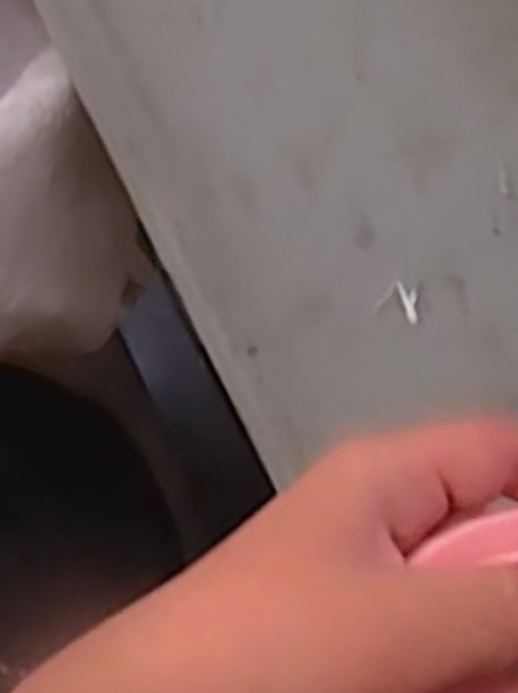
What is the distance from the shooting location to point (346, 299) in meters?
0.34

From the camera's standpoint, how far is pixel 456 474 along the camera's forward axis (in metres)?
0.24

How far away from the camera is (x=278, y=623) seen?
0.660 ft

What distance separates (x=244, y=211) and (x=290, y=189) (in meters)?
0.02

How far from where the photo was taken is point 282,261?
0.35m

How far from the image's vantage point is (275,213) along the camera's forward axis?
35.6 cm

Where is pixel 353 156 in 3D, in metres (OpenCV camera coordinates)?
(0.032, -0.063, 0.368)

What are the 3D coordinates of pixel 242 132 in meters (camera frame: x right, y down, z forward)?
(-0.005, -0.072, 0.371)

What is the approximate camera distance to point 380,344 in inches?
13.27

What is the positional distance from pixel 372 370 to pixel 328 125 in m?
0.09

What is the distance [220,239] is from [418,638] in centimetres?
18.0

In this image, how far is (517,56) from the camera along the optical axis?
38.9cm

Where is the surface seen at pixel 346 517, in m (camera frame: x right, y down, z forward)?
(0.018, 0.035, 0.223)

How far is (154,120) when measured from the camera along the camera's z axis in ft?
1.22

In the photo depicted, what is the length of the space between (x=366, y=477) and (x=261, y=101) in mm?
185

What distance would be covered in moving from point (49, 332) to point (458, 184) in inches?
6.84

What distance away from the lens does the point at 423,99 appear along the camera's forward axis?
379 millimetres
